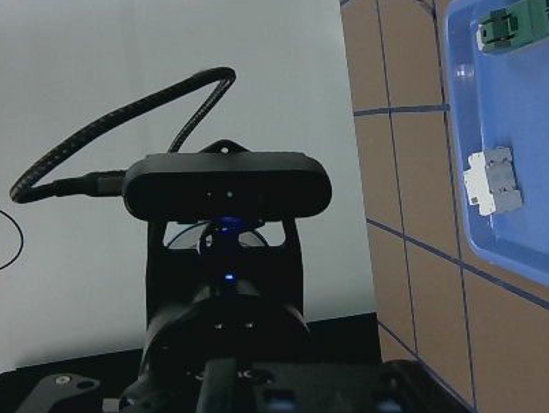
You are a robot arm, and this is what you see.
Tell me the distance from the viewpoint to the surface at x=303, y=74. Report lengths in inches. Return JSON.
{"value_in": 89.0}
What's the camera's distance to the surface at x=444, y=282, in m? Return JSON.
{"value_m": 1.063}
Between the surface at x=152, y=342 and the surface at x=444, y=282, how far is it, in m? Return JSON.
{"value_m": 0.874}
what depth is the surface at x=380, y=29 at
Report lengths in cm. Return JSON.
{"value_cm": 113.3}
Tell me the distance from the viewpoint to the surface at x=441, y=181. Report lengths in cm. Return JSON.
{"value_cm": 99.9}
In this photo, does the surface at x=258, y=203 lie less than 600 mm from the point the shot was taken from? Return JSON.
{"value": true}
